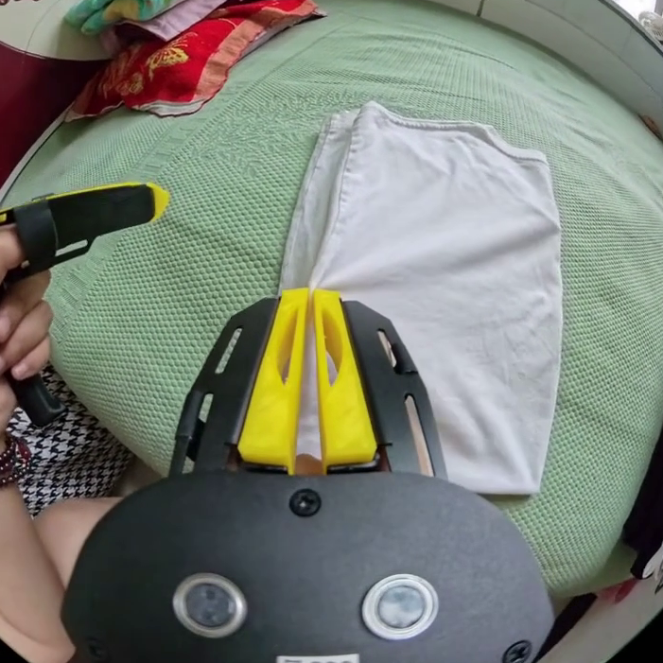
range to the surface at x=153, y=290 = 236 mm
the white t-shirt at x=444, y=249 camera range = 224 mm
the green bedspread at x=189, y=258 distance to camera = 238 mm
